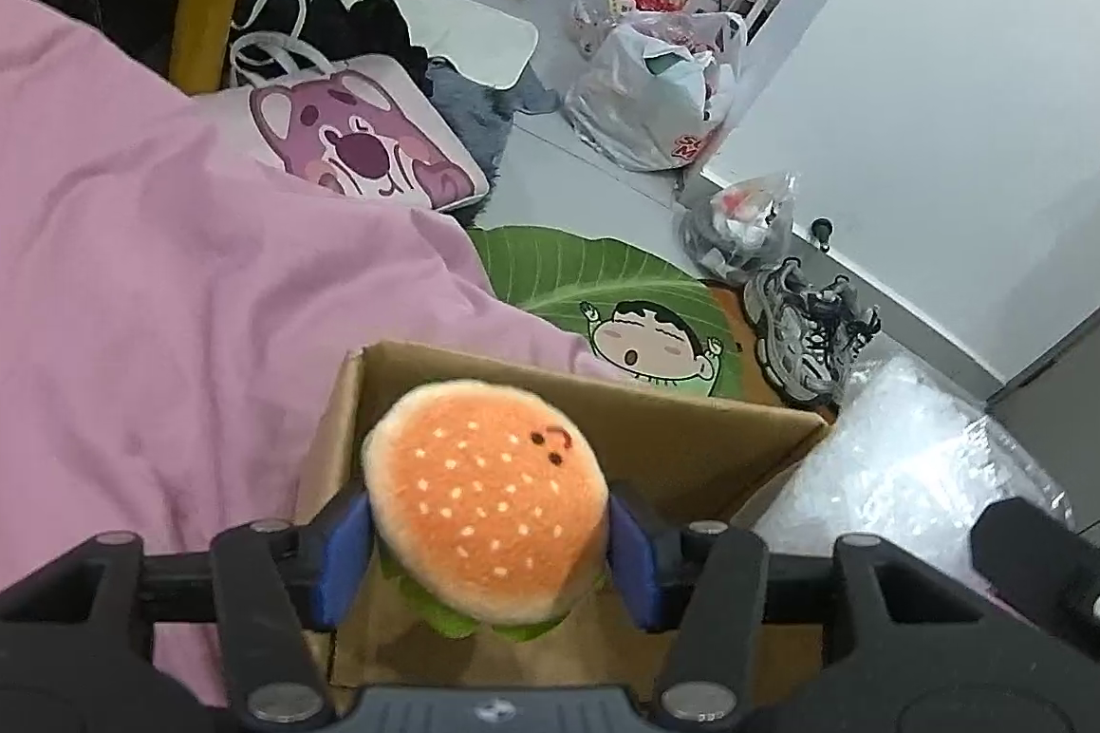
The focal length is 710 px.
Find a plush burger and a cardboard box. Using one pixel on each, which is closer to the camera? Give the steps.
Plush burger: pixel (489, 492), depth ~ 12.9 cm
Cardboard box: pixel (694, 454), depth ~ 22.7 cm
Depths: 12.9 < 22.7
Closer: plush burger
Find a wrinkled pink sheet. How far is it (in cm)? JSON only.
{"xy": [19, 329], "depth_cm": 23.0}
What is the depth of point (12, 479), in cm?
20.2
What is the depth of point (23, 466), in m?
0.206
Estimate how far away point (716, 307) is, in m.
1.141
